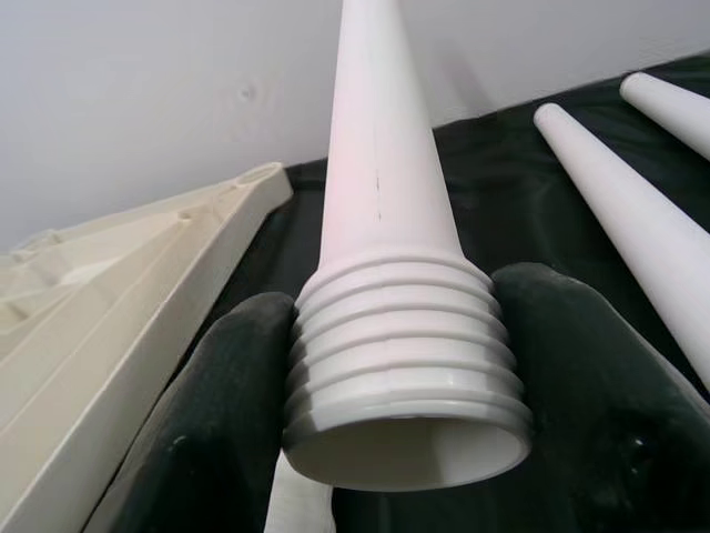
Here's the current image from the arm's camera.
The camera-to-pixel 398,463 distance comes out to 0.084 m.
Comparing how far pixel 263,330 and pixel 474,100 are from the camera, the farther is pixel 474,100.
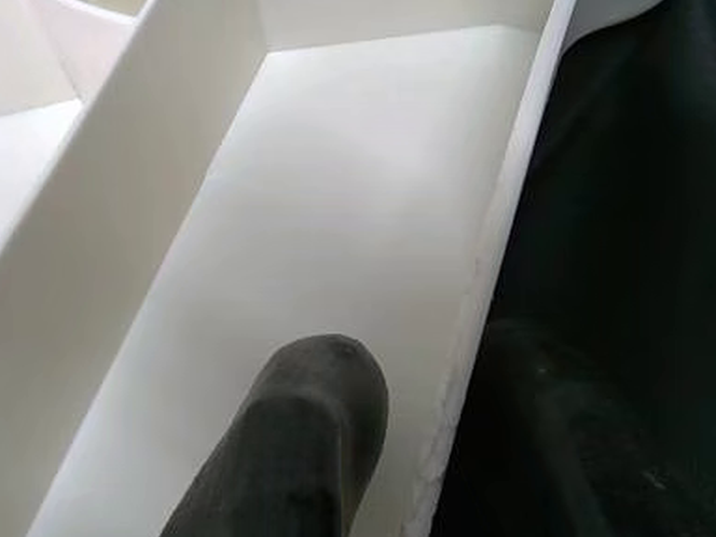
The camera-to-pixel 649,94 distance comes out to 0.134 m.
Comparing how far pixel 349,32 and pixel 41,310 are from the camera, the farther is pixel 349,32.
